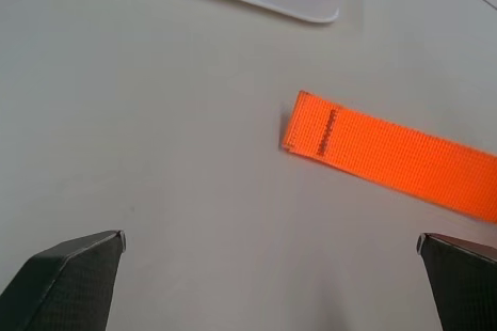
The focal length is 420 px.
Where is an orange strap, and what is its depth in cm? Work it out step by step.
Position in the image: (470, 182)
Opposite edges: (437, 204), (458, 144)
Size in pixels = √((458 - 437)² + (204 - 144)²) = 64 px
Real size ≈ 2.4 cm
Depth = focal length × real size / size in pixels = 420 × 2.4 / 64 = 15.8 cm
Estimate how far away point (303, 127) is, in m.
0.160
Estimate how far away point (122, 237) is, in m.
0.097
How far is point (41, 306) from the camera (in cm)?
6.2
